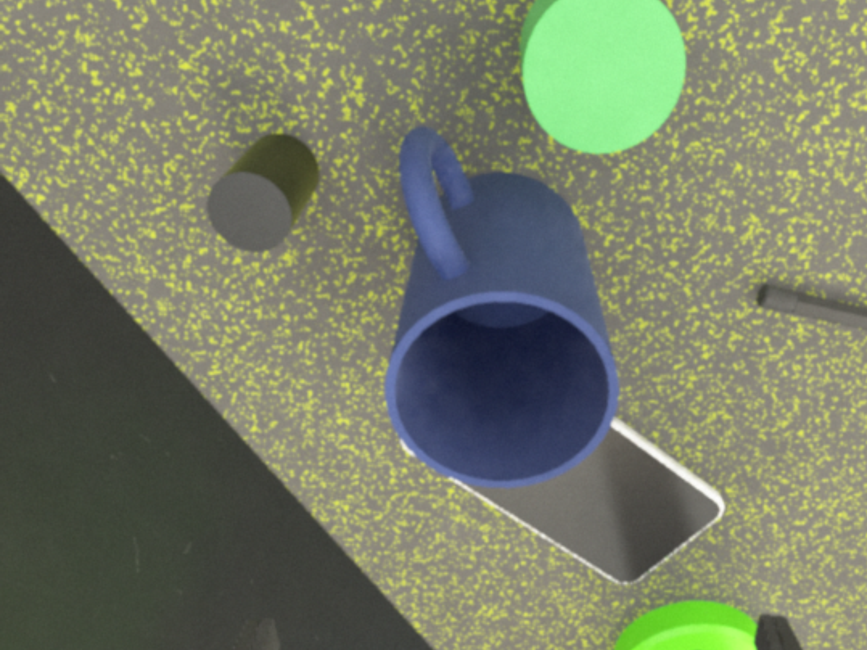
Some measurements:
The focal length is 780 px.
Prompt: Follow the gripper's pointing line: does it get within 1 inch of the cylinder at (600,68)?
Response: No

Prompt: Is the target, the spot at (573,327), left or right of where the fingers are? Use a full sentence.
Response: To reach the spot at (573,327), the hand has to go right.

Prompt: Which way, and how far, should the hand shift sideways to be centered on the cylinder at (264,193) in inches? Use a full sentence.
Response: The lateral offset of the cylinder at (264,193) from the gripper fingertips is 3.3 inches left.

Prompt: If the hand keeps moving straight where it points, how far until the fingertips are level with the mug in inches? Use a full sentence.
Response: The fingertips would come level with the mug after a forward move of 7.4 inches.

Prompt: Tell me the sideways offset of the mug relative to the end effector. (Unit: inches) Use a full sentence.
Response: Lining my fingers up with the mug takes a sideways move of 0.3 inches left.

